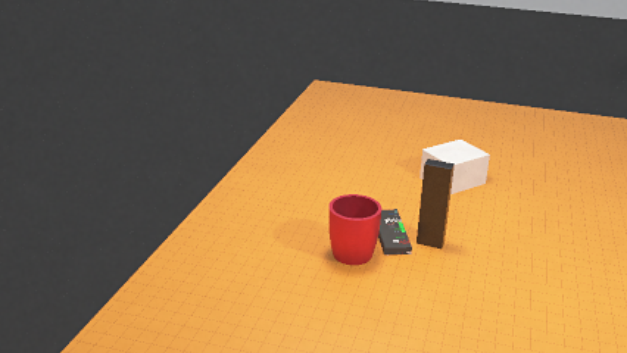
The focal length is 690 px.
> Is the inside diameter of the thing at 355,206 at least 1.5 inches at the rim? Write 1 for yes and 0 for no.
1
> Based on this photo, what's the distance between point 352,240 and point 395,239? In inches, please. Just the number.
3.1
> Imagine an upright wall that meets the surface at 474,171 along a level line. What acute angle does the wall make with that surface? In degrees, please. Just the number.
0
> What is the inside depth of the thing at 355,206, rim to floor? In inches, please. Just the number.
2.4
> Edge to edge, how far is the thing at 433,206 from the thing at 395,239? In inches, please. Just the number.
0.4
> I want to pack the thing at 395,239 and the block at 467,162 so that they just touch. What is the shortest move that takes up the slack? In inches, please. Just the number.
3.9
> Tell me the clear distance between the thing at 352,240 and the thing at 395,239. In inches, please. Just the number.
0.4
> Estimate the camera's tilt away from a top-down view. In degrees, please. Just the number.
63
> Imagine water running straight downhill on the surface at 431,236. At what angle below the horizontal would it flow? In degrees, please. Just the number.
90
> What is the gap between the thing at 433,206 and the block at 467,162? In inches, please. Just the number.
5.0
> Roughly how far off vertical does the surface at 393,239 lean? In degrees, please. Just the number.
90
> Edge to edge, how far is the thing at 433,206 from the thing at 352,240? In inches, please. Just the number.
2.1
